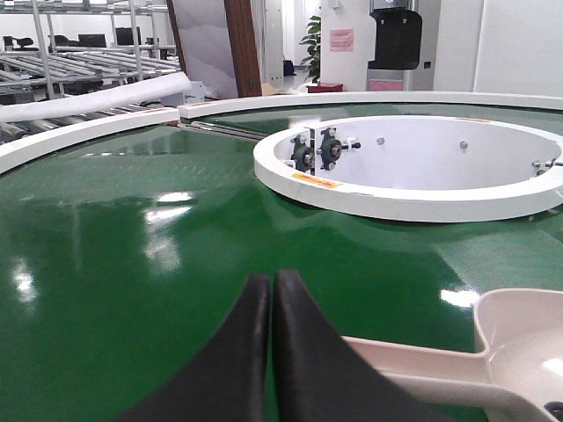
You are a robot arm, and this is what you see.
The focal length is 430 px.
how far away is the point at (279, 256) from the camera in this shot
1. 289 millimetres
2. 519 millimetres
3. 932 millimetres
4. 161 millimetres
2.
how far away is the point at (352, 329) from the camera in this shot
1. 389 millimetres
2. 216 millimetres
1.
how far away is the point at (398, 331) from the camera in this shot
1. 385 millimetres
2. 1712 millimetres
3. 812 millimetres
1.
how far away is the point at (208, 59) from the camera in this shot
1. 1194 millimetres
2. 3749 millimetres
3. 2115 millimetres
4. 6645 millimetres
3.
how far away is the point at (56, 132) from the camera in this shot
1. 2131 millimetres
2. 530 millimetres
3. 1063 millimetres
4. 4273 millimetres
3.
